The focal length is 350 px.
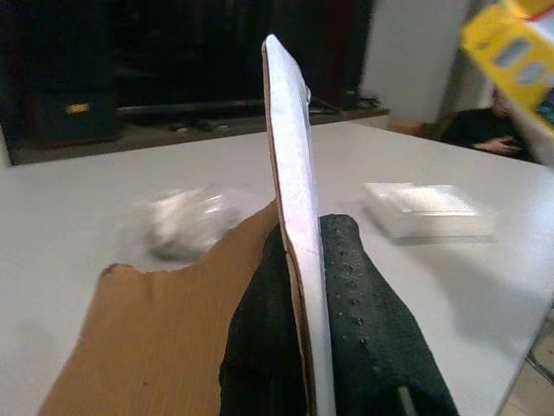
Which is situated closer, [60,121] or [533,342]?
[533,342]

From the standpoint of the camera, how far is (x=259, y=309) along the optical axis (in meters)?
0.061

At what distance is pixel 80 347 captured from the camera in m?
0.239

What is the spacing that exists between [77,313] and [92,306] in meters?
0.011

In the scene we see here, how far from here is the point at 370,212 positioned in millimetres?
478

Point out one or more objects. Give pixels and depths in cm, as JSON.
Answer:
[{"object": "flat white box", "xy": [429, 208], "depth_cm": 42.8}]

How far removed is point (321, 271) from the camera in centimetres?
6.5

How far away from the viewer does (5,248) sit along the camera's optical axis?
35.1cm

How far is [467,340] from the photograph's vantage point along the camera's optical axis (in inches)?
10.96

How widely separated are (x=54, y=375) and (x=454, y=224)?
40.8 centimetres

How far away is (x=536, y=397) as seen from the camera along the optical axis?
0.238 m

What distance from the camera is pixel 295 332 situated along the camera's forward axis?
5.9 cm

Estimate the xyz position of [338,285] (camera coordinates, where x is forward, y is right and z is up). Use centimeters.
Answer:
(6.3, 1.1, -1.4)

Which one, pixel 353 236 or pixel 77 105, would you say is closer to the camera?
pixel 353 236

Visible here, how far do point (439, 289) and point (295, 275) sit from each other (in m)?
0.319

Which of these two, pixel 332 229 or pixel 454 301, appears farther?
pixel 454 301

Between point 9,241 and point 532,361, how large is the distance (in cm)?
49.6

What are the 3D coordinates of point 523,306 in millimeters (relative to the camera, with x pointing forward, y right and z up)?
(323, 230, -93)
